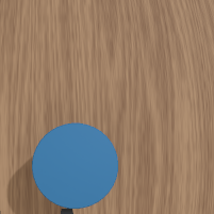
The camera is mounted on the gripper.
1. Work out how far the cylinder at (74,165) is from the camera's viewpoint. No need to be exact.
The cylinder at (74,165) sits about 5 in away.
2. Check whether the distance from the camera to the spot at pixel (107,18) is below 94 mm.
no
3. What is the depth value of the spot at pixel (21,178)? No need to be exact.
I'd estimate 7 in.
